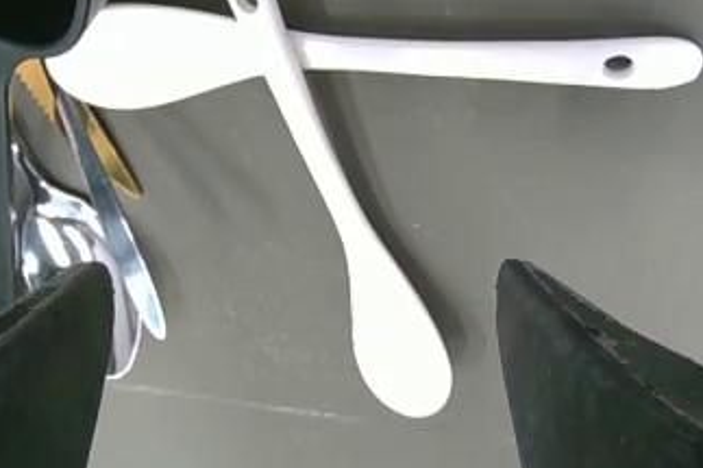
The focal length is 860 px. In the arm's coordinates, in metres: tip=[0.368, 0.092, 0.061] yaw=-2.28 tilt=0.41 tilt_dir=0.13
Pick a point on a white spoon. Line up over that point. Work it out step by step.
White spoon: pixel (403, 362)
Where the gripper would land: (370, 142)
Offset right in the image ≈ 0.013 m
Offset up in the image ≈ -0.058 m
Image right, in the arm's axes = (cos(yaw), sin(yaw)) = (cos(-2.28), sin(-2.28)) = (-0.651, -0.759)
Image up, in the arm's axes = (-sin(yaw), cos(yaw)) = (0.759, -0.651)
Move = offset right × image right + offset up × image up = 0.013 × (-0.651, -0.759) + (-0.058) × (0.759, -0.651) = (-0.052, 0.028) m
New position = tip + move = (0.368, 0.092) + (-0.052, 0.028) = (0.316, 0.120) m
Length of the move = √((-0.052)² + 0.028²) = 0.059 m
Lined up already (within 0.02 m)? 0.059 ≥ 0.02, so no
